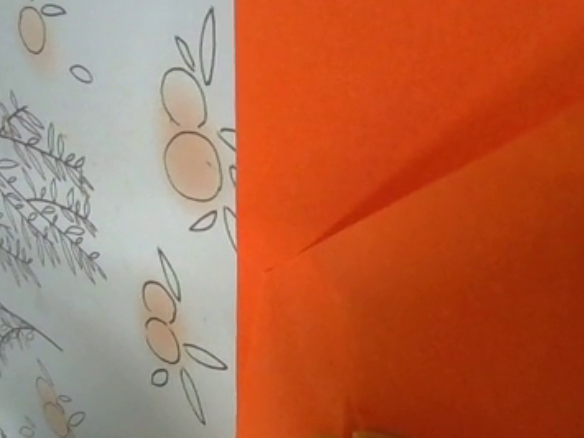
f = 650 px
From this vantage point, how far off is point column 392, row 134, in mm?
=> 72 millimetres
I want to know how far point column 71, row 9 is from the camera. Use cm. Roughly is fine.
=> 11 centimetres
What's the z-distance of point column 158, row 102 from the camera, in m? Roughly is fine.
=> 0.10 metres
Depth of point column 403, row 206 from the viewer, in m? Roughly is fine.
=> 0.07 metres
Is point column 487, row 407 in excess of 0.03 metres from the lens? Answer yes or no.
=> yes
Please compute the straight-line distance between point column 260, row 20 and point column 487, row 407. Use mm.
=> 54 millimetres
